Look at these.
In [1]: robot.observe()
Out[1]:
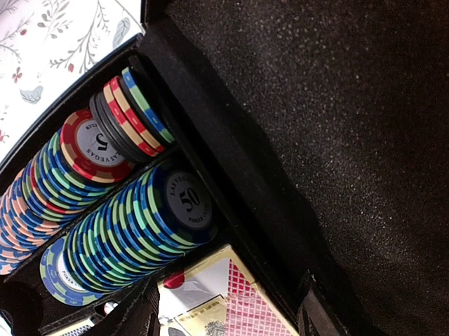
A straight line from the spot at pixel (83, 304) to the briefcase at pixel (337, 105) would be 15 centimetres long.
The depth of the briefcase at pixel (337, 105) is 5 centimetres.
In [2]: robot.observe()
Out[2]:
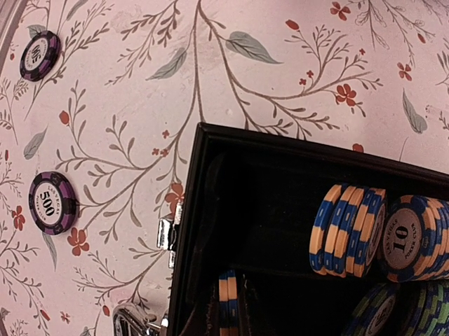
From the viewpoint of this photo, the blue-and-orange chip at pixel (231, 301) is 7 centimetres away.
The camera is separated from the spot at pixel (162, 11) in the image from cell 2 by 12 centimetres.
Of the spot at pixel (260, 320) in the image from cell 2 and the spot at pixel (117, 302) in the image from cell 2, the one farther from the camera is the spot at pixel (117, 302) in the image from cell 2.
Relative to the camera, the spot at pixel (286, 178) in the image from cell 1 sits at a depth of 8 centimetres.
